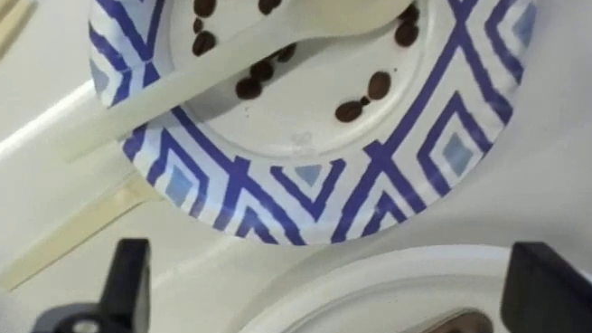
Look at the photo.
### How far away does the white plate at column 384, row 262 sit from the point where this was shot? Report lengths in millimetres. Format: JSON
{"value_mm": 284}

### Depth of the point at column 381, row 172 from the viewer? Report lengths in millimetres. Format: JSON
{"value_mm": 261}

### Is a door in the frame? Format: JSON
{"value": false}

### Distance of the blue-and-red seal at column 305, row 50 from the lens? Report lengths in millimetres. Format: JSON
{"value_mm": null}

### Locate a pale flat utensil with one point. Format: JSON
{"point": [77, 230]}

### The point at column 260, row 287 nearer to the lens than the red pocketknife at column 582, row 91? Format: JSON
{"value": null}

